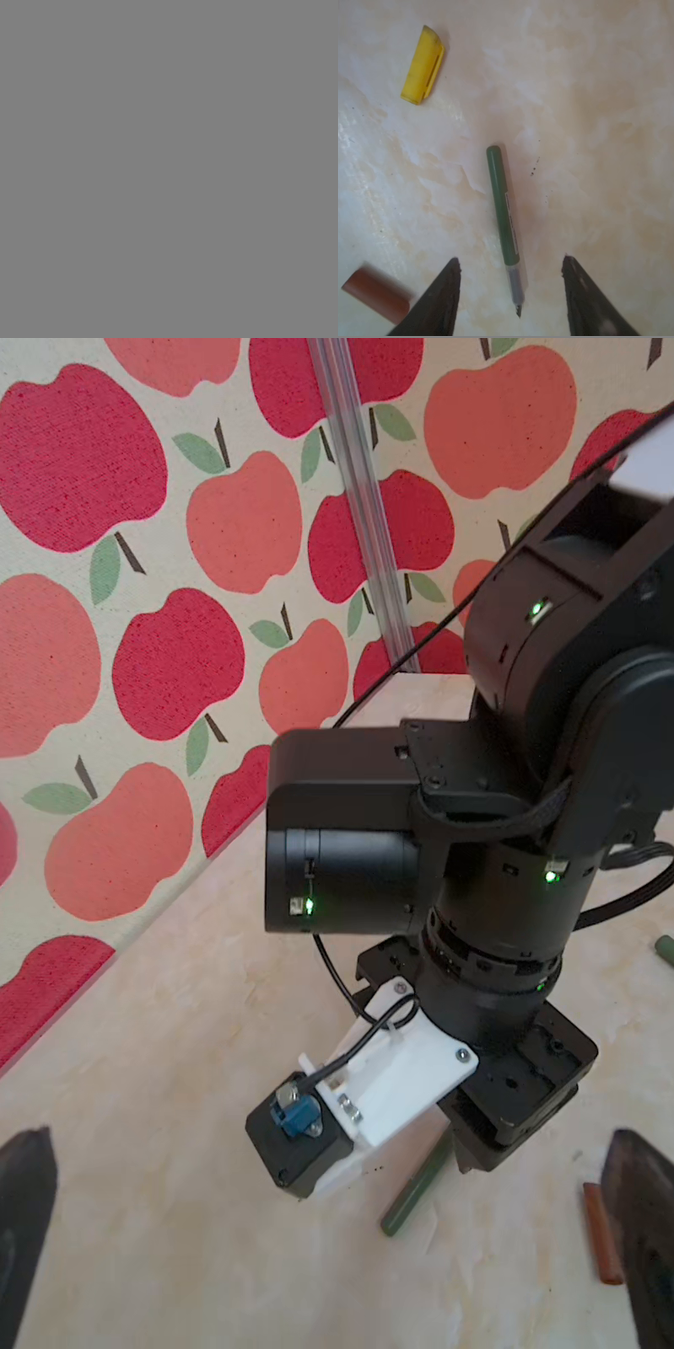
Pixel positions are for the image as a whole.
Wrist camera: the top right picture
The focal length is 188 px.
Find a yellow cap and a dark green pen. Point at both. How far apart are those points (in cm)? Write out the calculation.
Yellow cap: pixel (423, 65), depth ≈ 11.2 cm
Dark green pen: pixel (502, 203), depth ≈ 13.2 cm
Offset across the image ≈ 9.3 cm
Depth offset = 13.2 − 11.2 = 2.0 cm
Total distance = √(offset across the image² + depth offset²) = √(9.3² + 2.0²) = 9.5 cm
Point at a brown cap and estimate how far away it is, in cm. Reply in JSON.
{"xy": [376, 290], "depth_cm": 12.2}
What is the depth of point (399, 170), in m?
0.124
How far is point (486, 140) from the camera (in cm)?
13.3
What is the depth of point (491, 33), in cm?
12.6
